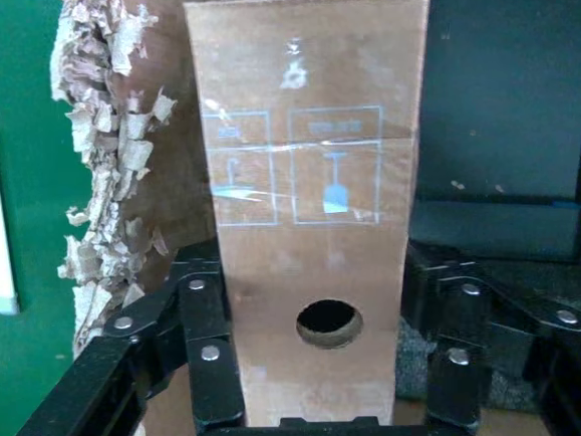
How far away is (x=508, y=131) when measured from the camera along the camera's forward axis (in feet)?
1.023

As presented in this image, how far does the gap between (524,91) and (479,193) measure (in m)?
0.075

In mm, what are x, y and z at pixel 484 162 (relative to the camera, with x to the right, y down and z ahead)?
(140, -40, 320)

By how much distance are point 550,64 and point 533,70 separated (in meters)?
0.011

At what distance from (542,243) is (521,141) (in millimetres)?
74

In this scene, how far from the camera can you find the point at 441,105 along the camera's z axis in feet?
1.038

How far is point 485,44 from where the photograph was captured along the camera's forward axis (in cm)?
30.1

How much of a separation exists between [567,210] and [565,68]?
95 mm

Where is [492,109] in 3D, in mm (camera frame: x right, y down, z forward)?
(141, -76, 310)

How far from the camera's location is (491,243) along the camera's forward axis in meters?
0.318

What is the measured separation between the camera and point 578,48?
0.955 feet

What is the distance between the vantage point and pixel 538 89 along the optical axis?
0.301 meters

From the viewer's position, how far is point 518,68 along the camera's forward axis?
300 mm

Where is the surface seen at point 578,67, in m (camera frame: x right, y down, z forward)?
(0.190, -0.099, 0.294)

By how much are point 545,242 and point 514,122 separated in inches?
3.44

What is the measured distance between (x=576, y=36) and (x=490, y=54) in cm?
5.2

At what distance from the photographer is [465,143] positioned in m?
0.320

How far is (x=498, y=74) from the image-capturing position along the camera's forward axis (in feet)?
0.997
